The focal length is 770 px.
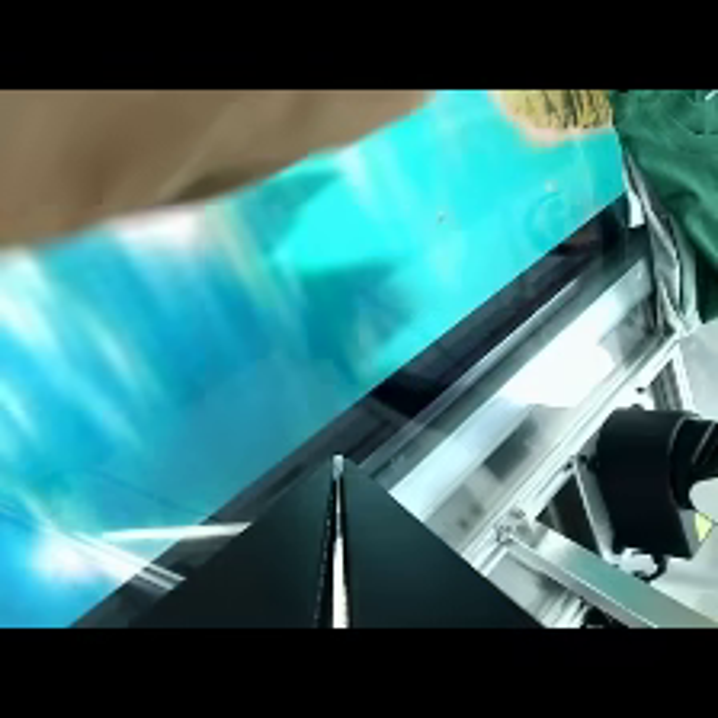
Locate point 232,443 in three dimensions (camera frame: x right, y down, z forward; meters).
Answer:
(-0.068, 0.049, 0.515)

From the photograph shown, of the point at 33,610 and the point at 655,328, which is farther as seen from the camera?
the point at 655,328

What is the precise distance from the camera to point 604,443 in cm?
72.9

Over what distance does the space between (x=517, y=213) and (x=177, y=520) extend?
0.425 meters

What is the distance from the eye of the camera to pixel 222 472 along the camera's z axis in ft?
1.676

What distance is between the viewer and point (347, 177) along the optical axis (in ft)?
1.885

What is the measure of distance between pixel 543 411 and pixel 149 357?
39.8 cm

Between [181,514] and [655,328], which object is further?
[655,328]

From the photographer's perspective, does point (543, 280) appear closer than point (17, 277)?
No

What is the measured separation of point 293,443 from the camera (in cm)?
54.9

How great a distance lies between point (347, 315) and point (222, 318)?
0.111 meters

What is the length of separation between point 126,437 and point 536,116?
496 millimetres

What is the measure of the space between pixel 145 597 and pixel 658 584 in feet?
1.809

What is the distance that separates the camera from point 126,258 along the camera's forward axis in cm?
46.2

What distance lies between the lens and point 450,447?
627mm

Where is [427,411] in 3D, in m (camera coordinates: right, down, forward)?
(0.076, 0.033, 0.633)

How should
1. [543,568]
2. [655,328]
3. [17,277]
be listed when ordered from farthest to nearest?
[655,328] > [543,568] > [17,277]

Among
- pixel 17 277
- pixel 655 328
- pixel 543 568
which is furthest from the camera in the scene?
pixel 655 328

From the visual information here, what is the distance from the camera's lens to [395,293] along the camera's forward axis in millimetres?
612

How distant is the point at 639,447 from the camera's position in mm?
704

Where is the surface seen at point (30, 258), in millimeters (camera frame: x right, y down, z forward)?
(-168, -63, 425)

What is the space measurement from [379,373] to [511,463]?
0.582ft

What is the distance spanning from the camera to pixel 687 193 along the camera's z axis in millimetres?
775
